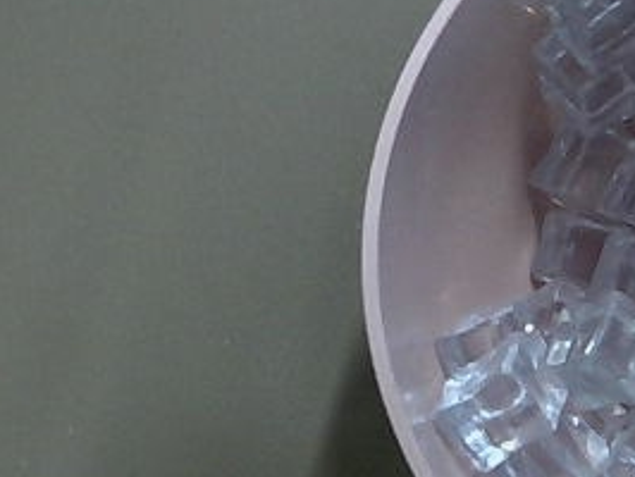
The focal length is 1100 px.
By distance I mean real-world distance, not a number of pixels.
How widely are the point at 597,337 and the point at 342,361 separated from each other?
0.090 m

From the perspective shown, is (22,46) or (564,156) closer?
(564,156)

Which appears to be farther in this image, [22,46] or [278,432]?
[22,46]

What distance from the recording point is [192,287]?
0.341 metres

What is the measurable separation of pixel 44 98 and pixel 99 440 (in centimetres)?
10.8

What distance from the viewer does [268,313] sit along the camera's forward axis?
0.336 meters

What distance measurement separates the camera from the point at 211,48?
35.2 cm

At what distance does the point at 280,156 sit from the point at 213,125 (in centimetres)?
2.3

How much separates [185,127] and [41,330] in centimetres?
7.6

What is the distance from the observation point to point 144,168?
13.72 inches

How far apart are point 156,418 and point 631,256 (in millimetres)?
150

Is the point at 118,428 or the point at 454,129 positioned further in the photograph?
the point at 118,428

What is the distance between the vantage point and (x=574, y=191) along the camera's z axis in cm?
29.9

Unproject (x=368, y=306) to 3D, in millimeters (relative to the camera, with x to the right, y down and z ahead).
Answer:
(11, 15, 236)

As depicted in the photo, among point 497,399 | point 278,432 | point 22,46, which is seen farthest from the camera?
point 22,46

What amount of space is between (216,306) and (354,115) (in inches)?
2.84

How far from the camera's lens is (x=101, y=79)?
13.96 inches

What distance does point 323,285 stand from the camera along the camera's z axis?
13.21 inches

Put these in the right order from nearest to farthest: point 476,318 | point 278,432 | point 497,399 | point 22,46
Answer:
point 497,399 → point 476,318 → point 278,432 → point 22,46

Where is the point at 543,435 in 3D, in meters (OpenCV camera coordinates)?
(0.054, 0.047, 0.259)

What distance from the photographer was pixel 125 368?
0.340 m

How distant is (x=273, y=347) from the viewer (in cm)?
33.5

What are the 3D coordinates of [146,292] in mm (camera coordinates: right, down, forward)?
(-52, 17, 343)
